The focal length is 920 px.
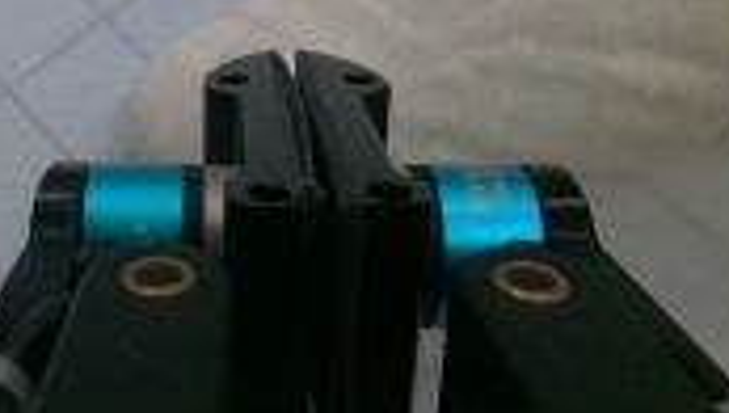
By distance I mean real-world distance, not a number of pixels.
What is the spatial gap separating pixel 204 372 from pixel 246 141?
0.099ft

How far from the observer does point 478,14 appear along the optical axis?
13.1cm

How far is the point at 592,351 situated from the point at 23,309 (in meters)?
0.044

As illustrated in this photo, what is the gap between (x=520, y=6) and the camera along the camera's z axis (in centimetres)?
12.7

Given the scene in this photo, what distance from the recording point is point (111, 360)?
62 mm

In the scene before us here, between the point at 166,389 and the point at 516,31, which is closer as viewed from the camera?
the point at 166,389

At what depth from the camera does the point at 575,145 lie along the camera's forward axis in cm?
12.0

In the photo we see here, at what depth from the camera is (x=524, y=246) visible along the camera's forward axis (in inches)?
3.12

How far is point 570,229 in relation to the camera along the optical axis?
0.282ft

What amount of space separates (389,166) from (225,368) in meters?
0.028

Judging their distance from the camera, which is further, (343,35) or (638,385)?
(343,35)

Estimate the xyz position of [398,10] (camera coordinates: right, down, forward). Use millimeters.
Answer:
(5, -29, 137)

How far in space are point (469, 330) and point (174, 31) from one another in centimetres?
8.5

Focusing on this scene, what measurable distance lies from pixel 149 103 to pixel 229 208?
0.054 metres

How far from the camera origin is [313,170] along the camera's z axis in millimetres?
88

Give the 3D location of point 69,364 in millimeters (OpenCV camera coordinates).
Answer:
(-20, 11, 61)

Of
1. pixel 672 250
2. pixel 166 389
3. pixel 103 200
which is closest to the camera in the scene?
pixel 166 389

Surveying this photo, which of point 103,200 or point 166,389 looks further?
point 103,200

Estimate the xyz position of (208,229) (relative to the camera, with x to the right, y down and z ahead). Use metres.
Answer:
(-0.014, 0.002, 0.083)

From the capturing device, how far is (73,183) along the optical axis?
0.273ft

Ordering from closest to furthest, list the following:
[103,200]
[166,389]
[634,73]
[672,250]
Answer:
1. [166,389]
2. [103,200]
3. [634,73]
4. [672,250]

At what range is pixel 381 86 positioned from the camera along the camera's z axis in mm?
98

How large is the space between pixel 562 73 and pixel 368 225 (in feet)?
0.172
